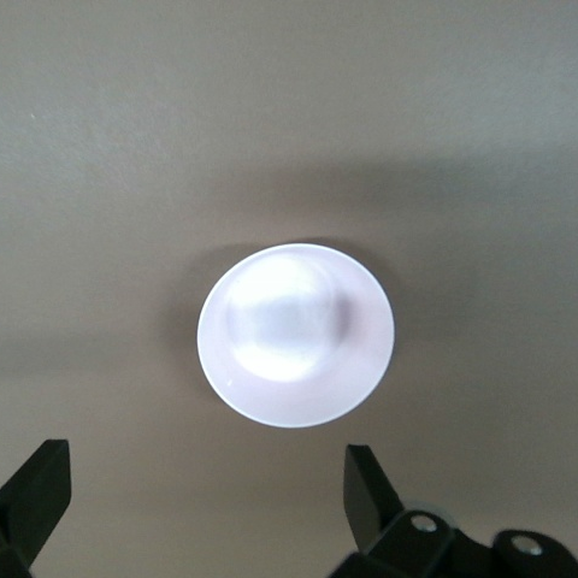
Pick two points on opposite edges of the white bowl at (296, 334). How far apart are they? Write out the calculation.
Actual size ≈ 11.9 cm
Opposite edges: (198, 335), (393, 335)
Size in pixels = 393 - 198 = 195 px
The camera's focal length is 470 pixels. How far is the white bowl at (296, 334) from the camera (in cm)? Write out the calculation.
Depth = focal length * actual size / size in pixels = 470 * 11.9 / 195 = 28.7 cm
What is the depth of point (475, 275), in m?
0.309
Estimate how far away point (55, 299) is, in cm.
31.2
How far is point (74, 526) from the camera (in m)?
0.353
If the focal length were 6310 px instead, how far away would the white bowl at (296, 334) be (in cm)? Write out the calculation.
Depth = focal length * actual size / size in pixels = 6310 * 11.9 / 195 = 385.1 cm
